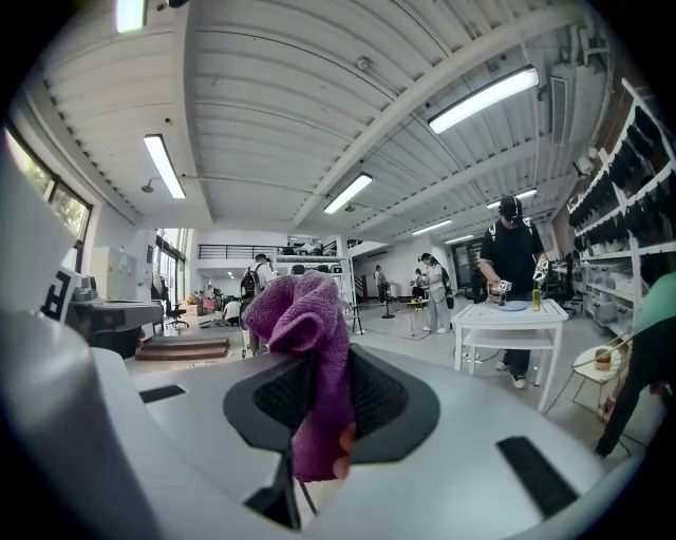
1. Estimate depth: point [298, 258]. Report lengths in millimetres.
Roughly 3601 millimetres
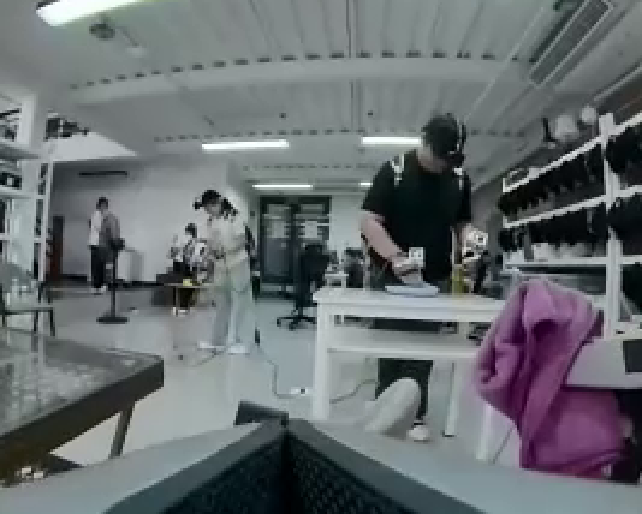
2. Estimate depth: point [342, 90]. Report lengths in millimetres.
Roughly 4000 millimetres
